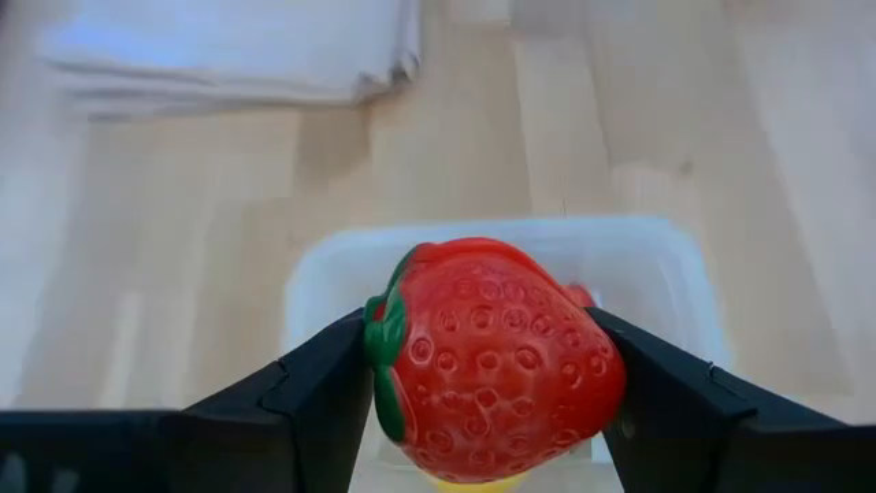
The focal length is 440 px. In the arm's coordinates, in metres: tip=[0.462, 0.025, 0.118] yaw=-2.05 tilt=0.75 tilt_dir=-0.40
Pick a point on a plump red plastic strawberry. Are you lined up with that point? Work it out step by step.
Plump red plastic strawberry: pixel (493, 359)
Spot straight below the gripper: (483, 328)
Error right in the image ~ 0.001 m
Error up in the image ~ -0.013 m
Image right, in the arm's axes = (cos(yaw), sin(yaw)) = (cos(-2.05), sin(-2.05)) = (-0.461, -0.887)
Image up, in the arm's axes = (-sin(yaw), cos(yaw)) = (0.887, -0.461)
Move = error right * image right + error up * image up = 0.001 * (-0.461, -0.887) + (-0.013) * (0.887, -0.461) = (-0.012, 0.005) m
Target = tip + move = (0.462, 0.025) + (-0.012, 0.005) = (0.450, 0.030) m
Length of the move = sqrt((-0.012)**2 + 0.005**2) = 0.013 m
Lined up (within 0.02 m)? 0.013 < 0.02, so yes
